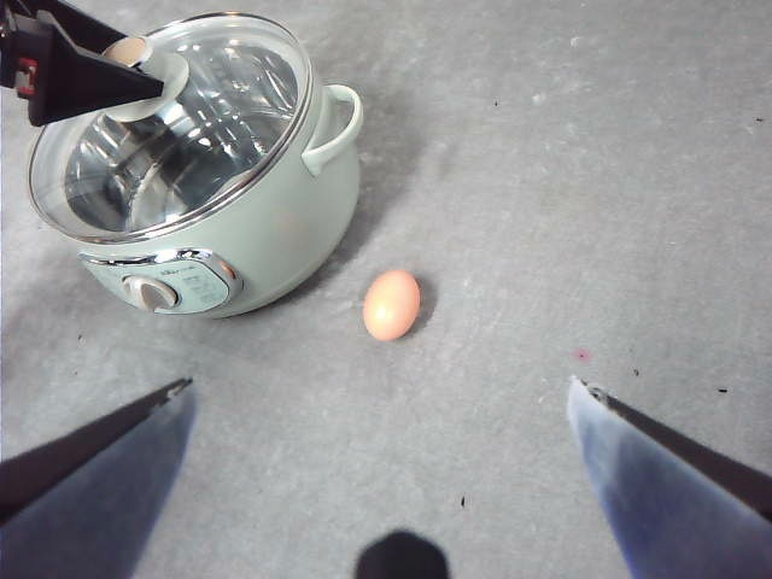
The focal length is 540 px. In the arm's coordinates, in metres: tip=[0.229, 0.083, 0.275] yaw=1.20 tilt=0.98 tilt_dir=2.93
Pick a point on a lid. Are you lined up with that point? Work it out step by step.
Lid: at (116, 177)
Going straight down, the gripper lands at: (482, 553)
Error right in the image ≈ -0.291 m
Error up in the image ≈ 0.293 m
Image right, in the arm's axes = (cos(yaw), sin(yaw)) = (cos(1.20), sin(1.20)) = (0.362, 0.932)
Image up, in the arm's axes = (-sin(yaw), cos(yaw)) = (-0.932, 0.362)
Move = error right * image right + error up * image up = -0.291 * (0.362, 0.932) + 0.293 * (-0.932, 0.362) = (-0.378, -0.165) m
Goal = tip + move = (0.229, 0.083) + (-0.378, -0.165) = (-0.149, -0.082) m
Distance to move = sqrt((-0.378)^2 + (-0.165)^2) = 0.412 m
Lined up (within 0.02 m)? 0.412 >= 0.02, so no
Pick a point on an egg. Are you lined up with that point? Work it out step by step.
Egg: at (392, 300)
Going straight down, the gripper lands at: (482, 553)
Error right in the image ≈ -0.051 m
Error up in the image ≈ 0.167 m
Image right, in the arm's axes = (cos(yaw), sin(yaw)) = (cos(1.20), sin(1.20)) = (0.362, 0.932)
Image up, in the arm's axes = (-sin(yaw), cos(yaw)) = (-0.932, 0.362)
Move = error right * image right + error up * image up = -0.051 * (0.362, 0.932) + 0.167 * (-0.932, 0.362) = (-0.174, 0.013) m
Goal = tip + move = (0.229, 0.083) + (-0.174, 0.013) = (0.055, 0.096) m
Distance to move = sqrt((-0.174)^2 + 0.013^2) = 0.174 m
Lined up (within 0.02 m)? 0.174 >= 0.02, so no
